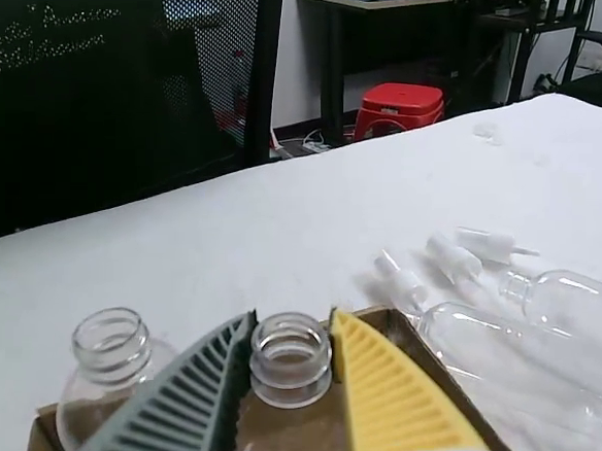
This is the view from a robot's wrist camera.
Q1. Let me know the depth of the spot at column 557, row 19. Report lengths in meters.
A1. I'd estimate 1.740 meters.

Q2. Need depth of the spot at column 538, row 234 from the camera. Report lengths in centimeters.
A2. 40.4 centimeters, roughly.

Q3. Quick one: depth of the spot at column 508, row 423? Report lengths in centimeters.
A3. The depth is 24.6 centimeters.

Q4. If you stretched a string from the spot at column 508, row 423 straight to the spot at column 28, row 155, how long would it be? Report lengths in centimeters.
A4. The distance is about 49.0 centimeters.

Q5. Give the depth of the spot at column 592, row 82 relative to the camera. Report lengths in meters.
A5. Around 1.435 meters.

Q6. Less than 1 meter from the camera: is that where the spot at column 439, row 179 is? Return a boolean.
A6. True

